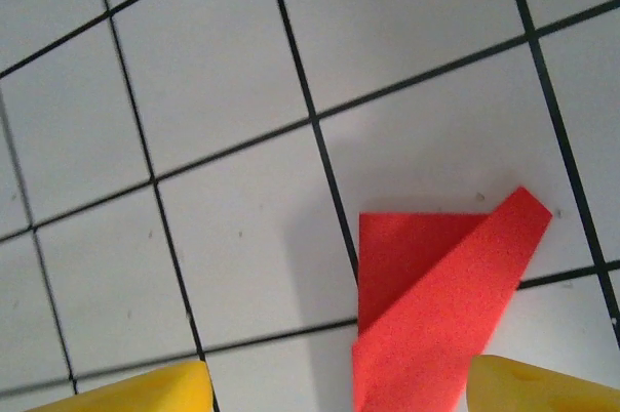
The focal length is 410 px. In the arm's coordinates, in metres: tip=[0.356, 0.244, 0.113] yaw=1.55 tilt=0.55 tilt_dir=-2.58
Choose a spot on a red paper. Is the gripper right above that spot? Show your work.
Red paper: pixel (438, 274)
Where the gripper would land: (402, 305)
Gap right in the image ≈ 0.016 m
Gap up in the image ≈ 0.014 m
Image right, in the arm's axes = (cos(yaw), sin(yaw)) = (cos(1.55), sin(1.55)) = (0.021, 1.000)
Image up, in the arm's axes = (-sin(yaw), cos(yaw)) = (-1.000, 0.021)
Move = gap right * image right + gap up * image up = 0.016 * (0.021, 1.000) + 0.014 * (-1.000, 0.021) = (-0.014, 0.016) m
New position = tip + move = (0.356, 0.244) + (-0.014, 0.016) = (0.342, 0.260) m
Length of the move = sqrt((-0.014)^2 + 0.016^2) = 0.021 m
Lined up (within 0.02 m)? 0.021 >= 0.02, so no
